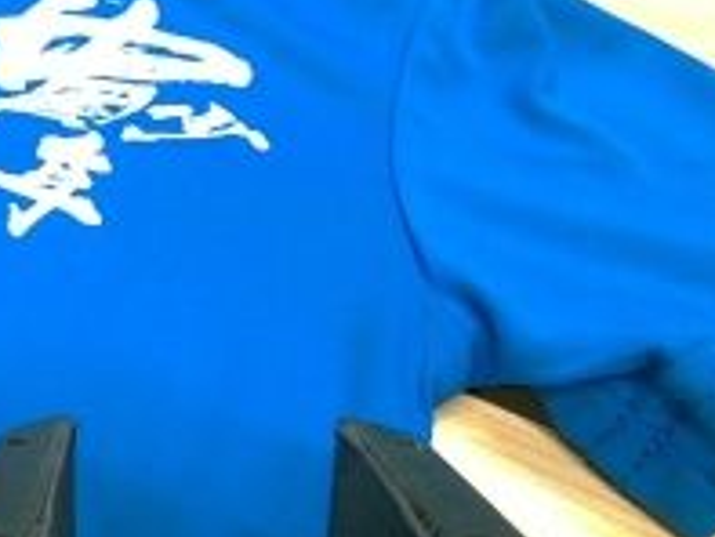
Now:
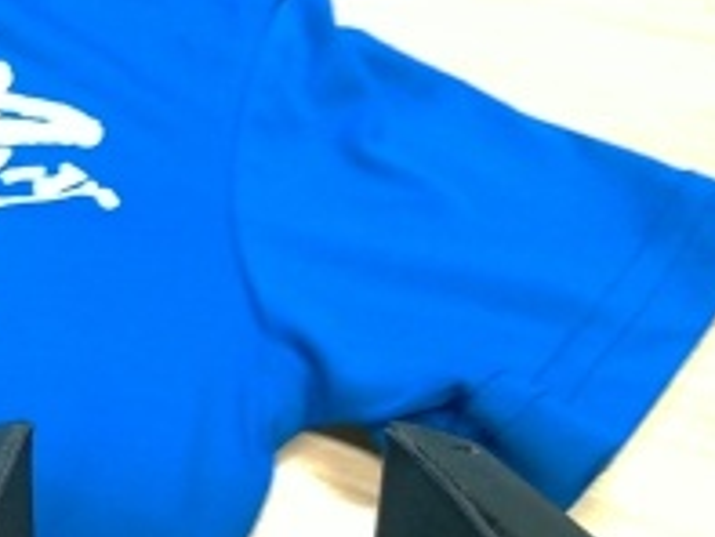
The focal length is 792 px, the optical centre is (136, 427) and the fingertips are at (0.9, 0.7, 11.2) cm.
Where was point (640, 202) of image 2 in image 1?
out of view
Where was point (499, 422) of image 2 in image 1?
[698, 394]
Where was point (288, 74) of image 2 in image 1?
[456, 20]
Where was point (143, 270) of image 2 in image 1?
[293, 215]
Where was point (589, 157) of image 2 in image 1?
out of view
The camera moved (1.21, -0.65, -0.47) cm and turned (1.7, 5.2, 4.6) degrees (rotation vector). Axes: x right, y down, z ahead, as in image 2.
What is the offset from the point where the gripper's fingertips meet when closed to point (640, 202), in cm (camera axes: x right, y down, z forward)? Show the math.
Same point in image 1: out of view, so can't triangulate
Depth: about 17.9 cm
Right of the camera = (x - centre x) * depth / focal length = (640 - 136) * 17.9 / 792 = 11.4 cm
Down from the camera = (y - centre y) * depth / focal length = (202 - 427) * 17.9 / 792 = -5.1 cm
From the fingertips = (right, down, depth) - fingertips = (11.4, -5.1, 17.9) - (0.9, 0.7, 11.2) = (10.5, -5.8, 6.7) cm
Is that point where the fingertips would close? no
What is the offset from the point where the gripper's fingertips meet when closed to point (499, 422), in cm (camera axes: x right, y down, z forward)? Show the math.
Same point in image 1: (698, 394)
Lens distortion: small
Without the rotation = (698, 394) rotated by (-1.7, -5.2, -4.6) degrees = (592, 379)
Parallax in x = 592 - 499 = 93 px
Pixels from centre = 592 - 136 = 456 px
Depth = (focal length * move right - pixels from centre * move ahead) / parallax = (792 * 1.21 - 456 * (-0.47)) / 93 = (958.32 - (-214.32)) / 93 = 1172.64 / 93 = 12.6 cm
Right of the camera = (x - centre x) * depth / focal length = (499 - 136) * 12.6 / 792 = 5.8 cm
Down from the camera = (y - centre y) * depth / focal length = (422 - 427) * 12.6 / 792 = -0.1 cm
From the fingertips = (right, down, depth) - fingertips = (5.8, -0.1, 12.6) - (0.9, 0.7, 11.2) = (4.9, -0.8, 1.4) cm
Is that point where the fingertips would close? no
